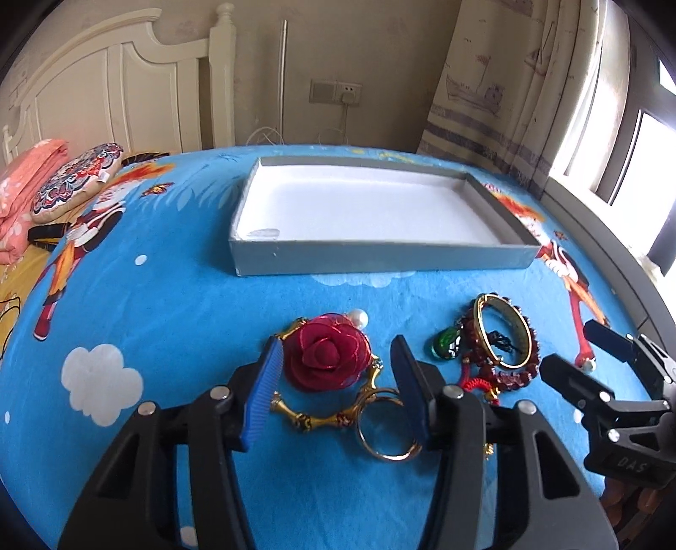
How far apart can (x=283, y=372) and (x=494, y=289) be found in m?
0.192

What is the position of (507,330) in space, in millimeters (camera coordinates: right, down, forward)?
(137, 41, 175)

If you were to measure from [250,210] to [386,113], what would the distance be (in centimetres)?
83.2

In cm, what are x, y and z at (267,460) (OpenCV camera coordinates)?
(-3.5, 9.2, 10.5)

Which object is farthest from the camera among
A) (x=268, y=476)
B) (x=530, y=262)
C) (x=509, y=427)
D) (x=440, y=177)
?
(x=440, y=177)

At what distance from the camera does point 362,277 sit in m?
0.199

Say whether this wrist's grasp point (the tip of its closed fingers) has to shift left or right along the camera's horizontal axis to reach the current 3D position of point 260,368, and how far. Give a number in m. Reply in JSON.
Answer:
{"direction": "left", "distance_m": 0.027}

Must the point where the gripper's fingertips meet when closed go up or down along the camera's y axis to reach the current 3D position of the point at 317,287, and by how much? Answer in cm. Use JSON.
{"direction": "up", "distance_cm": 2.9}

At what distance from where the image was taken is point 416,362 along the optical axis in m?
0.095

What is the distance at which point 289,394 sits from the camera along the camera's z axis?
0.432ft

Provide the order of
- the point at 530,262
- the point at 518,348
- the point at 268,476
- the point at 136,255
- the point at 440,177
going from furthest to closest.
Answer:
the point at 440,177 > the point at 530,262 > the point at 136,255 > the point at 518,348 > the point at 268,476

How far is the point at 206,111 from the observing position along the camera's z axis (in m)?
0.683

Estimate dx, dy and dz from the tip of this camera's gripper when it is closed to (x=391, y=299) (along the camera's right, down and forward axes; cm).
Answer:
(4.0, -2.0, 5.7)

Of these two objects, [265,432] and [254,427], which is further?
[265,432]

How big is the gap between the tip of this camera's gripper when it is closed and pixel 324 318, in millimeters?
18

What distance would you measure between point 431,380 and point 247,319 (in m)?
0.122

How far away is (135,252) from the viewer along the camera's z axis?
0.196 metres

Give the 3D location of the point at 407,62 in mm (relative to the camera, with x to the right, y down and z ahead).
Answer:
(251, -765, 661)

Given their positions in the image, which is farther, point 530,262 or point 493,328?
point 530,262

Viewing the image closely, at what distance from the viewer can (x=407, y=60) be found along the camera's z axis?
2.148 ft

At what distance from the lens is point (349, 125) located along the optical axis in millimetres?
829

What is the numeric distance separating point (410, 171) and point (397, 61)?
71.4 cm

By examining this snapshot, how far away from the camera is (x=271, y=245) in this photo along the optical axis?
6.65 inches

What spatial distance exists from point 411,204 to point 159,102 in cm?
93.9

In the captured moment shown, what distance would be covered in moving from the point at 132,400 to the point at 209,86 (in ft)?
3.049

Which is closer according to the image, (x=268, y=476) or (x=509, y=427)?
(x=509, y=427)

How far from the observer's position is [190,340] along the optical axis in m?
0.146
